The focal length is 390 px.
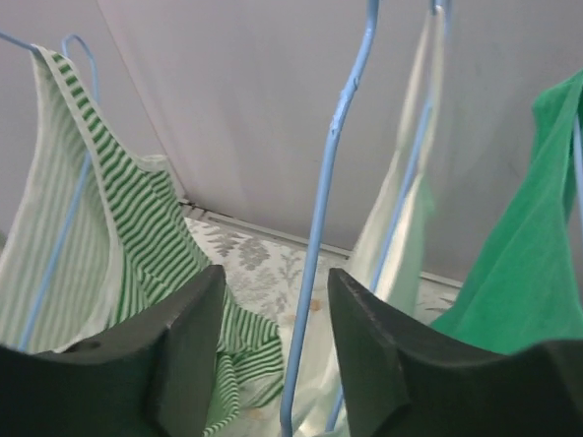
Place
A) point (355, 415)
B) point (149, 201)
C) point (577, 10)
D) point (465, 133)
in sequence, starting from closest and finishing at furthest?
point (355, 415) → point (577, 10) → point (149, 201) → point (465, 133)

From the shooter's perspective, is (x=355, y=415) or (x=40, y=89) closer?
(x=355, y=415)

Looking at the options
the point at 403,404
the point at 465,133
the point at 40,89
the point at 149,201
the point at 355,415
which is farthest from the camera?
the point at 465,133

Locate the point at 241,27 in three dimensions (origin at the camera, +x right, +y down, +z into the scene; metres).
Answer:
(-0.057, -0.218, 0.442)

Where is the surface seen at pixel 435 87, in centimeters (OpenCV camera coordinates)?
(14.3, -13.0, 38.9)

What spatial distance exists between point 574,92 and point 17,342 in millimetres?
369

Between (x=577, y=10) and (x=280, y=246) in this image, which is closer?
(x=577, y=10)

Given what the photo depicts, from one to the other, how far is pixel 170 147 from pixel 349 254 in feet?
1.179

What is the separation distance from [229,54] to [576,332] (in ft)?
1.459

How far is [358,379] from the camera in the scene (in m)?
0.094

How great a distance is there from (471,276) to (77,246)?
36.1 centimetres

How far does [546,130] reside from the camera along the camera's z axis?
0.981 feet

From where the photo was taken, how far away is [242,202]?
0.701 metres

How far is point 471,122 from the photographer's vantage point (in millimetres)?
407

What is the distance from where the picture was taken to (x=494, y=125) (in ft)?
1.309

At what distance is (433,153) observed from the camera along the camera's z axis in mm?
454

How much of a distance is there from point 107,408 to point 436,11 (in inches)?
15.23

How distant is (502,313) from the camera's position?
0.292 m

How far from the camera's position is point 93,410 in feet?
0.166

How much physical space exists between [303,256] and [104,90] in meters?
0.391

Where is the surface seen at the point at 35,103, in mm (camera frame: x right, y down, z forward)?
(-321, -144, 473)

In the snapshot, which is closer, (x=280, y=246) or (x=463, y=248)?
(x=463, y=248)

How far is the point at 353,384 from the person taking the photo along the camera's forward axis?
0.332 ft
